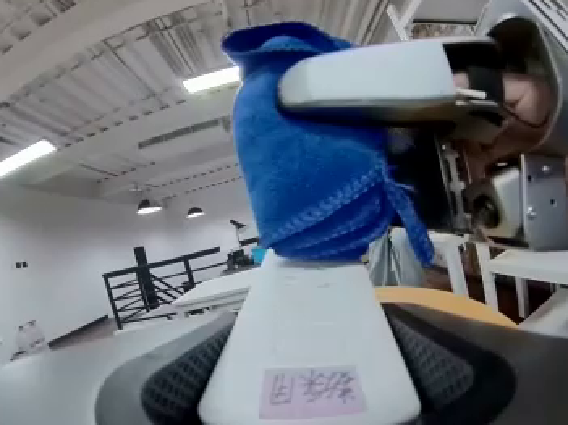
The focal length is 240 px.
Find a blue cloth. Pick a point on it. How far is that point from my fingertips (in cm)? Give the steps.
Where the fingertips would meet: at (314, 303), depth ≈ 11.0 cm
Blue cloth: at (326, 196), depth ≈ 9.4 cm
Ahead = object depth - fingertip depth = 9.4 - 11.0 = -1.6 cm
Right of the fingertips ≈ 0.3 cm
Down from the fingertips ≈ -5.2 cm
Distance = √(ahead² + right² + down²) = √((-1.6)² + 0.3² + (-5.2)²) = 5.4 cm
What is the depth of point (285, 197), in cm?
9.6
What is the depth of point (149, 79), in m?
2.259
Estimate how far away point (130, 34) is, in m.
1.627
